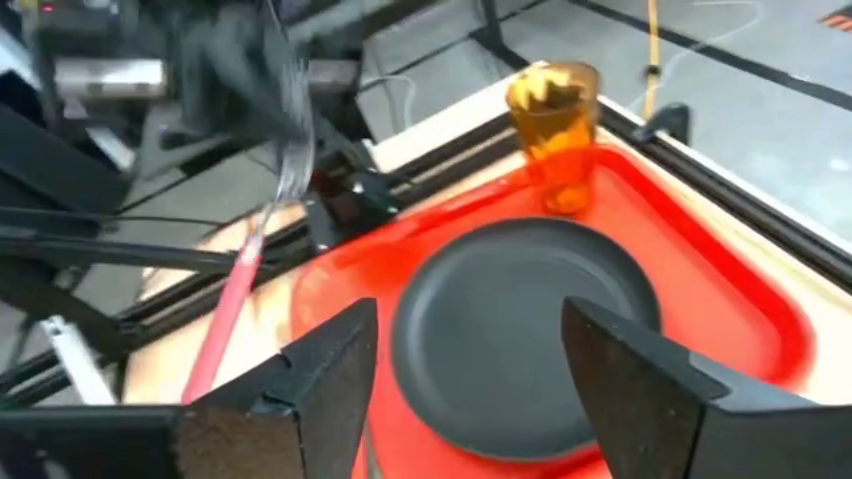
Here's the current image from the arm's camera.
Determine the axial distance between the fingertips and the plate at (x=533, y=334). 26.5 cm.
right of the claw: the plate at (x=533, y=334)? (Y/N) Y.
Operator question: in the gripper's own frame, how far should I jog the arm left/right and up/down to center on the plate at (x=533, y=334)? Right by 8.7 cm; down by 17.6 cm.
